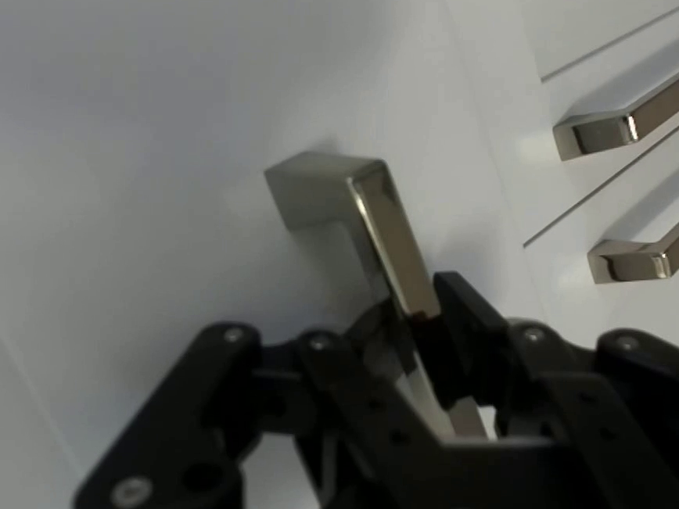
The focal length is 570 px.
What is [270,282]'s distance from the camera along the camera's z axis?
0.16 metres

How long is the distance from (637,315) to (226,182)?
0.786ft

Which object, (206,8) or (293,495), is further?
(206,8)

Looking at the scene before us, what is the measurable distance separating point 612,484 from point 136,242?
0.11 m

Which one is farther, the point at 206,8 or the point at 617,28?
the point at 617,28

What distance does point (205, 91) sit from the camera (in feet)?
0.49

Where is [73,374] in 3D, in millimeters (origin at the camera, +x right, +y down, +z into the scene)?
(-65, 29, 138)

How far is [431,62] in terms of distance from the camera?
0.19 metres

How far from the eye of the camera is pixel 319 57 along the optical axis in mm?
169

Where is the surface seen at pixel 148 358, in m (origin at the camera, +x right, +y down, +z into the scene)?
(-0.049, 0.027, 0.147)

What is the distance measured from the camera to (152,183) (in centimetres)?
14.4

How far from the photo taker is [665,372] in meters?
0.11

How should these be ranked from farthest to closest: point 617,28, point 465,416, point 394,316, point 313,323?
point 617,28 > point 313,323 > point 394,316 > point 465,416

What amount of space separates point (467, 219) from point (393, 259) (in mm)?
81

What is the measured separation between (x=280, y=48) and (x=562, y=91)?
157 mm

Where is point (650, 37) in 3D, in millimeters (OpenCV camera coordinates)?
(163, -115, 308)

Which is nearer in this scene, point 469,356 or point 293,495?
point 293,495

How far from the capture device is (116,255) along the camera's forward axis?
141 mm

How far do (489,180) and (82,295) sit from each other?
0.14 metres

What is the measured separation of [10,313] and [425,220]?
0.413 ft

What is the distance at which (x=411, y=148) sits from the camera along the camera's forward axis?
19.0 cm

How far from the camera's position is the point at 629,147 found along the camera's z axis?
29.4cm

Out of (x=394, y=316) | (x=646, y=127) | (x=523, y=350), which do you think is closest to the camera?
(x=523, y=350)
